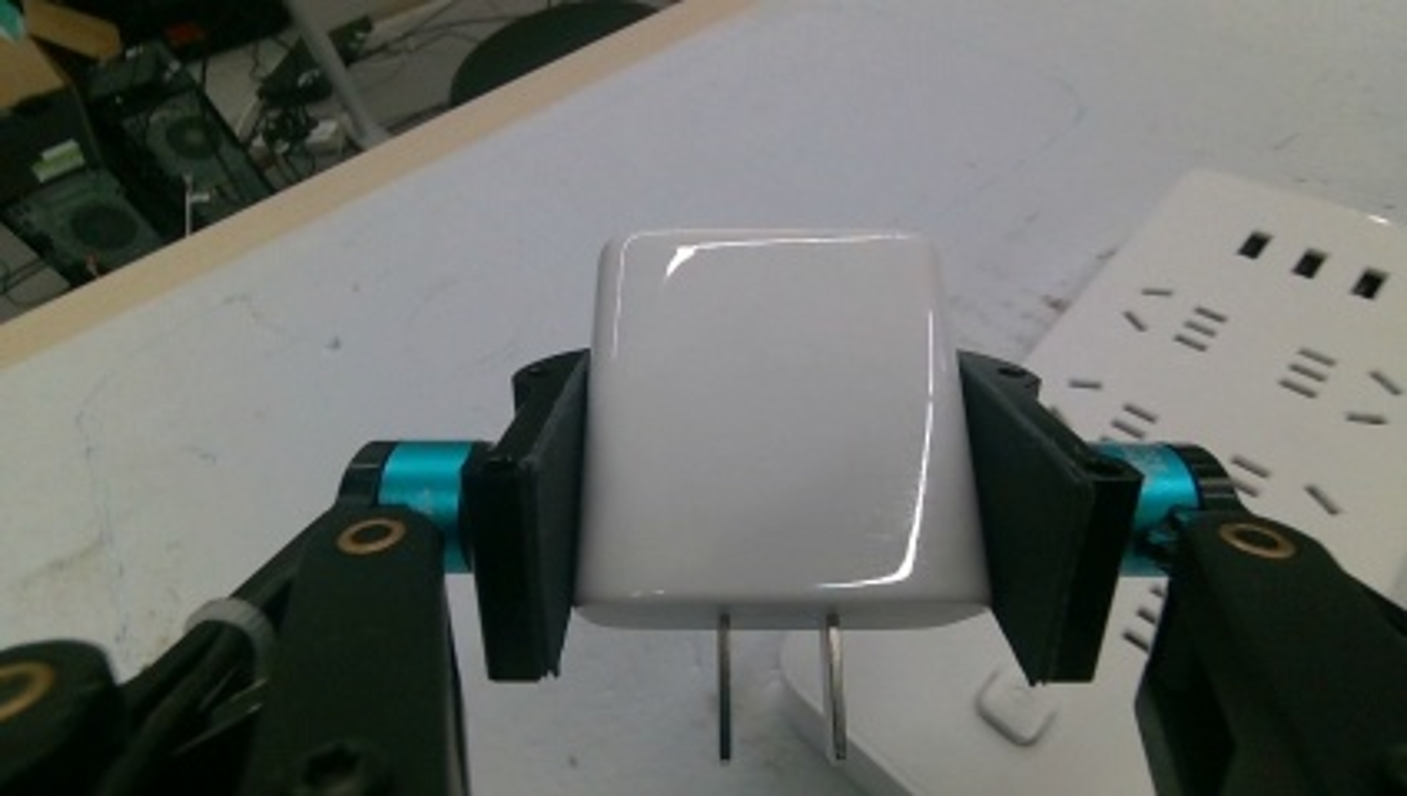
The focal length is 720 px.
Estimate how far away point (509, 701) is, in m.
0.183
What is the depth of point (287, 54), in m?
2.146
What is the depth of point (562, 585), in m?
0.086
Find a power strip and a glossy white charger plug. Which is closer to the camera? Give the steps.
Power strip: at (1229, 343), depth ≈ 18.4 cm
Glossy white charger plug: at (778, 509), depth ≈ 9.2 cm
Comparison: 9.2 < 18.4
Closer: glossy white charger plug
